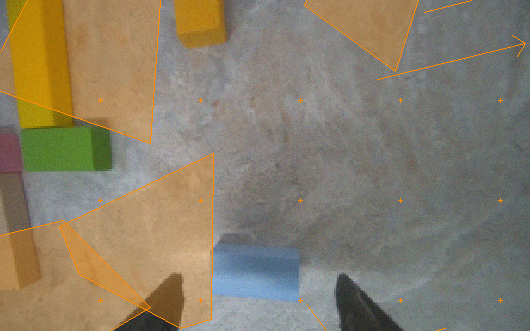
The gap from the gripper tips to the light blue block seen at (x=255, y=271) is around 2.6 centimetres.
